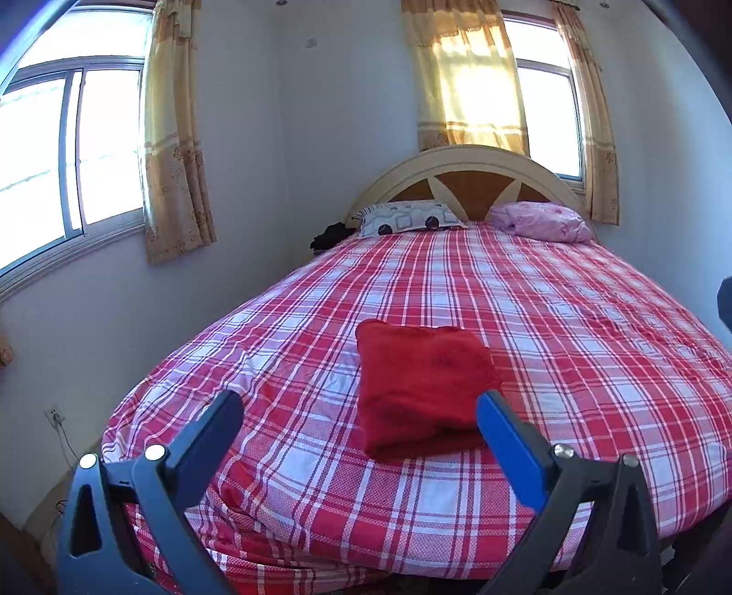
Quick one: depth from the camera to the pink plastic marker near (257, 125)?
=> This photo doesn't show any pink plastic marker.
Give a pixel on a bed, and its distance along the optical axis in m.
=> (572, 321), 0.478 m
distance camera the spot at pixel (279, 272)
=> 1.827 m
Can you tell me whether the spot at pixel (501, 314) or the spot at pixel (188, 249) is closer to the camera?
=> the spot at pixel (501, 314)
